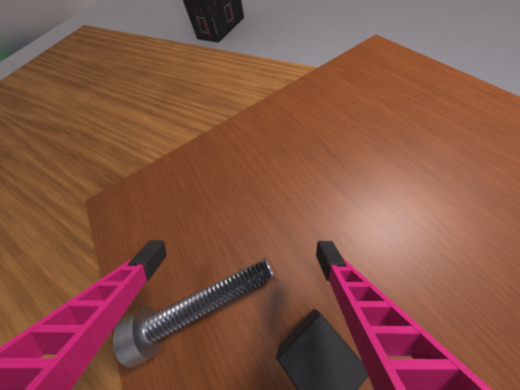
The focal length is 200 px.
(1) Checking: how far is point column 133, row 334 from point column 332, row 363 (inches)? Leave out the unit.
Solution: 4.3
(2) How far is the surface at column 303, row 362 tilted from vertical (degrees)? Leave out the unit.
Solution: 90
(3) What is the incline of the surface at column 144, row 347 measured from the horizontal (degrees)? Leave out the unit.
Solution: 90
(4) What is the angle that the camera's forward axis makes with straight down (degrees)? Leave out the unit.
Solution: 28
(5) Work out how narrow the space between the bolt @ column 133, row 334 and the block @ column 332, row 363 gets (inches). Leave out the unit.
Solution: 1.1
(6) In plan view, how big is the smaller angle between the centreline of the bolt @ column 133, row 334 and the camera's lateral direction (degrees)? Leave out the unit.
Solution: 25
